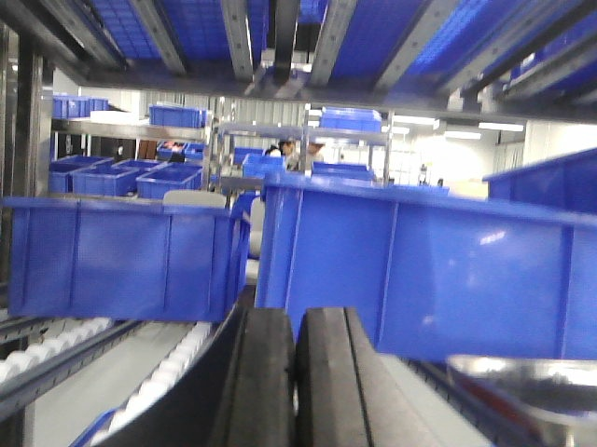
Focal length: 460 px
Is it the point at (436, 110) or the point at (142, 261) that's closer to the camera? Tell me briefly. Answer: Going with the point at (142, 261).
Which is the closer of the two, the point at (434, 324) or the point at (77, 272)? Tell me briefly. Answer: Looks like the point at (434, 324).
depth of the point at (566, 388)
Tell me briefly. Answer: 18.4 in, roughly.
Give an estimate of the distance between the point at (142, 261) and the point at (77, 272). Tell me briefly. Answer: ~3.7 in
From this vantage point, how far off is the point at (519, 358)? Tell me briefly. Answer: About 19.4 in.
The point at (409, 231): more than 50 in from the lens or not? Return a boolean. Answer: False
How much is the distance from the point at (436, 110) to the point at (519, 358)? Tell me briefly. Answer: About 23.0 in, straight-line.
